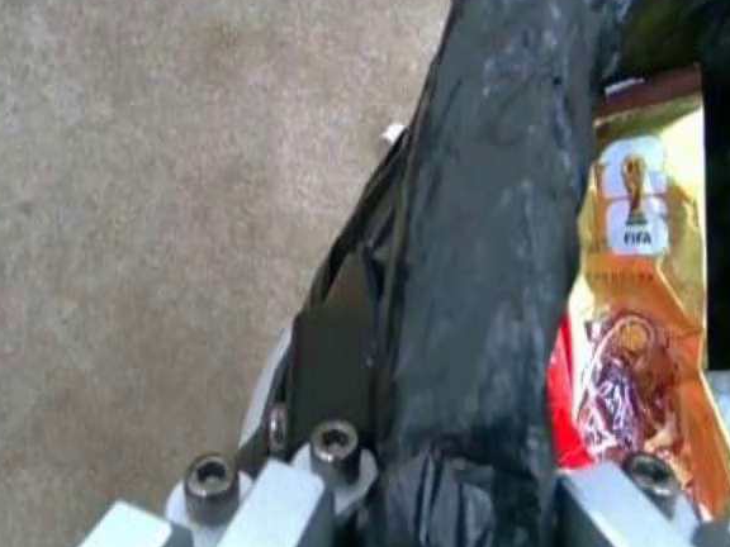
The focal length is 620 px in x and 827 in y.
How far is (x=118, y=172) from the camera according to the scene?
56.5cm

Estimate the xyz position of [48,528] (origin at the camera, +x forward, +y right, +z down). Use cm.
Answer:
(44.7, -23.8, 14.4)

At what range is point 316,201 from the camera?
625 millimetres

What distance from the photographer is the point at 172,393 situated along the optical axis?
20.20 inches

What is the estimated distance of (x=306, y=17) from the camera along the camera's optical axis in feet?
2.318

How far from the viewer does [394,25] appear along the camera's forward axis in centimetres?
74.7

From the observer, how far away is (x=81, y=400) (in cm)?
48.6

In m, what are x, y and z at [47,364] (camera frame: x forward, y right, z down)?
(0.486, -0.258, 0.055)

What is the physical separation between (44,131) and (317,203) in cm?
26.1

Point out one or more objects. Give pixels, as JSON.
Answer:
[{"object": "gold wrapper", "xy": [638, 285]}]

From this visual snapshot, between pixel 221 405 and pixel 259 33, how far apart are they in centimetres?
32.0

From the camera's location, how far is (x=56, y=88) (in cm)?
57.3

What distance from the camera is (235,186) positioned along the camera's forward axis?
0.601 meters

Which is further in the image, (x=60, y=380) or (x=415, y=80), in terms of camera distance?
(x=415, y=80)

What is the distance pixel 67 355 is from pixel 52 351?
0.040 feet

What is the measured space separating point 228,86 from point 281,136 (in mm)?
68

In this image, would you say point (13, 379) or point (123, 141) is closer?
point (13, 379)

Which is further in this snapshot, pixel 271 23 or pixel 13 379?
pixel 271 23
